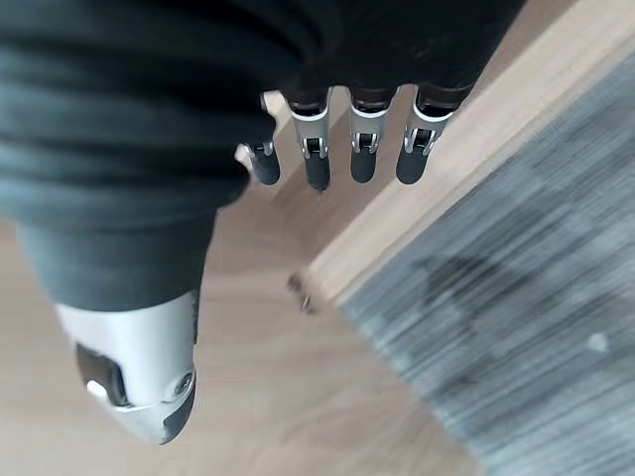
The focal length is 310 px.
The spot at (95, 403) appears at a camera distance of 32 centimetres.
The spot at (571, 211) appears at a camera distance of 53 centimetres.
The spot at (373, 75) appears at a camera distance of 8 centimetres.
The spot at (55, 312) appears at a camera distance of 33 centimetres.
The spot at (544, 450) appears at a camera distance of 51 centimetres.
The spot at (475, 19) appears at a camera distance of 7 centimetres.
In this image, the depth of the spot at (371, 45) is roughly 7 centimetres.
